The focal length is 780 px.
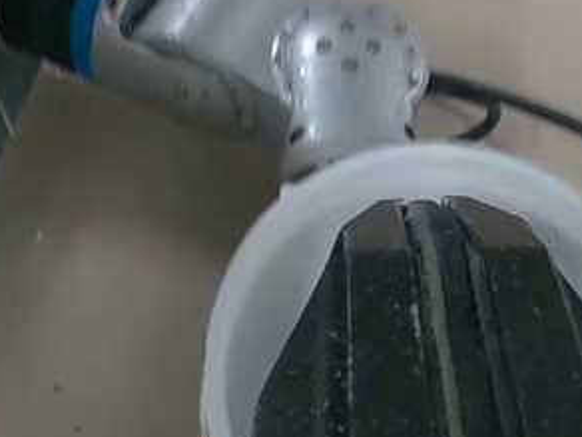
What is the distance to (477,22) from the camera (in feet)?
1.18

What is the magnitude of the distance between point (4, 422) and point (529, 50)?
0.853 ft

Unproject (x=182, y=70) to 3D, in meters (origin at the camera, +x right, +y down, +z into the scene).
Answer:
(-0.037, -0.051, 0.270)

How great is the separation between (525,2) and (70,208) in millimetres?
233

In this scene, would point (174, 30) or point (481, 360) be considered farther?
point (174, 30)

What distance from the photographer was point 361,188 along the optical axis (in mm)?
105

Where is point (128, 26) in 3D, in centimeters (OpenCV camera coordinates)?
(-5.5, -6.6, 26.7)

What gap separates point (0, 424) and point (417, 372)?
0.23m

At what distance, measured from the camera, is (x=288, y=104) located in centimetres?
26.0

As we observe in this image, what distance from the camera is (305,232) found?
0.336ft

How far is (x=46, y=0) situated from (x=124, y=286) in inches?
4.08

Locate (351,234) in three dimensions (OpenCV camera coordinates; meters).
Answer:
(0.006, 0.001, 0.080)

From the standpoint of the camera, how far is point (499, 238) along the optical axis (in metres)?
0.07

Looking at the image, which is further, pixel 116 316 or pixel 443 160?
pixel 116 316

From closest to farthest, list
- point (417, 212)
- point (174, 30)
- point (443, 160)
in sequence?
point (417, 212)
point (443, 160)
point (174, 30)

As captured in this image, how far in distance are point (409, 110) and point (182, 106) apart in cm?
8.4

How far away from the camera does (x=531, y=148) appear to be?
31.4cm

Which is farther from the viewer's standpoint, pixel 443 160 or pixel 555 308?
pixel 443 160

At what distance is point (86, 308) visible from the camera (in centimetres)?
28.3

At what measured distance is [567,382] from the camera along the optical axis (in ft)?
0.20

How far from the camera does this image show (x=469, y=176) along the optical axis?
10.6cm

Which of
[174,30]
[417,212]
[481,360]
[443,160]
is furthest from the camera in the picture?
[174,30]
